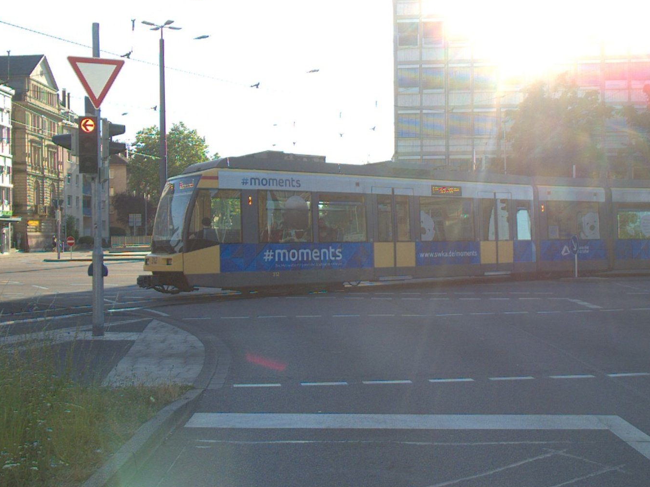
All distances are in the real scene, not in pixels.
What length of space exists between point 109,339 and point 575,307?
963 centimetres

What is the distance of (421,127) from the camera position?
180ft

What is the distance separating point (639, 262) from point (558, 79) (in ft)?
78.4

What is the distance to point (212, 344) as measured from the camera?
10.9 metres

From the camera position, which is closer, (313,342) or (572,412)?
(572,412)

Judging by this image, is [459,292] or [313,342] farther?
[459,292]

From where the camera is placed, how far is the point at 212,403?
7184 mm

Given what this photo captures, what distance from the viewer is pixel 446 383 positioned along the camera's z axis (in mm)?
8071

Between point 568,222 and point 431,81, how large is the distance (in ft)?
91.6

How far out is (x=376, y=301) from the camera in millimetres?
17912

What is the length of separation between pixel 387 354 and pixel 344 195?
44.9ft

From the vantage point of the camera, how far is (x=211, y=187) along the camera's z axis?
1839 cm

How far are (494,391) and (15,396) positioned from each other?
4.50 meters

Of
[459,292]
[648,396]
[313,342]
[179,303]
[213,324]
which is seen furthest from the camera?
[459,292]

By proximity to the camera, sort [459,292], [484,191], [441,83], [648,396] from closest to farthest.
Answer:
[648,396] < [459,292] < [484,191] < [441,83]

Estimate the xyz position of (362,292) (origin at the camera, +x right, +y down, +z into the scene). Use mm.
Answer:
(983, 1214, 20554)

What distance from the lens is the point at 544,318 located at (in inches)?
560

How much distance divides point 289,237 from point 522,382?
14085 millimetres

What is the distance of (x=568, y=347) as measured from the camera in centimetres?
1076

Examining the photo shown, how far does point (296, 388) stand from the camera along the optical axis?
7.78 meters

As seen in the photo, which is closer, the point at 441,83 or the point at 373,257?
the point at 373,257

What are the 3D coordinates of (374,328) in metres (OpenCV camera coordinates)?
(0.82, 1.33, 12.87)

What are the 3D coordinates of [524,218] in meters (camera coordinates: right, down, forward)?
(6.45, -0.78, 25.11)
